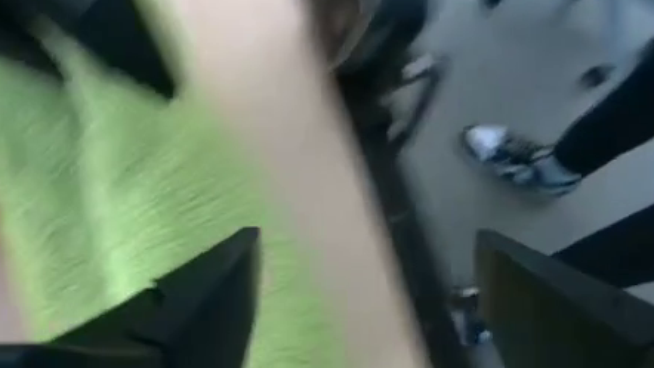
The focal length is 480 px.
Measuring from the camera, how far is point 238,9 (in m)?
0.214

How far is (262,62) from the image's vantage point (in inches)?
8.13

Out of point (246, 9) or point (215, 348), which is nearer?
point (215, 348)

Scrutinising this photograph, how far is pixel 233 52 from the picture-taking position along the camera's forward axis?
0.671 feet

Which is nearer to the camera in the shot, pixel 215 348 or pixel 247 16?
pixel 215 348

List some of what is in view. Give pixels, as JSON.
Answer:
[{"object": "shoe", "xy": [515, 154]}]

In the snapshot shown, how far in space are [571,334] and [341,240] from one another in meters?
0.119

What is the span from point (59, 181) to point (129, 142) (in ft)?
0.089

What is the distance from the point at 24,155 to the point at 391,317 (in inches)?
5.69

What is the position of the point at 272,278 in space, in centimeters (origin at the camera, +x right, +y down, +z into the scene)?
(-2.0, 3.4, 17.5)

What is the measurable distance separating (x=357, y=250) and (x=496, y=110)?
40.98 inches

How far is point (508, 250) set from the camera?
92 mm

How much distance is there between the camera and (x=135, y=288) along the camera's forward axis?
158 mm

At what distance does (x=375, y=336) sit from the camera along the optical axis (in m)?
0.177

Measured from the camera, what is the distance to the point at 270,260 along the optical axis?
177mm

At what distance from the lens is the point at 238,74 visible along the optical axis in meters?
0.201

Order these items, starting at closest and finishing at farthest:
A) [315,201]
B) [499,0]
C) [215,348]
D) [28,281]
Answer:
1. [215,348]
2. [28,281]
3. [315,201]
4. [499,0]

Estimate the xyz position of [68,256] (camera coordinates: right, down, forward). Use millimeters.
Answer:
(-84, 24, 156)
